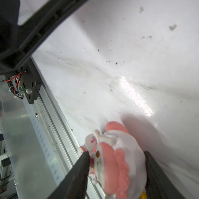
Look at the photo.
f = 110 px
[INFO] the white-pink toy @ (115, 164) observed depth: 7.5 centimetres
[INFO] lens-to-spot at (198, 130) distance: 6.8 centimetres
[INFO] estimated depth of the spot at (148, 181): 6.2 centimetres
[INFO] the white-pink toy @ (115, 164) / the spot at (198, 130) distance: 6.0 centimetres
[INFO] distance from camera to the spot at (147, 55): 8.3 centimetres
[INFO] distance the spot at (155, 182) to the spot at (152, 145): 3.3 centimetres
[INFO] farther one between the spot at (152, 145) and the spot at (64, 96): The spot at (64, 96)
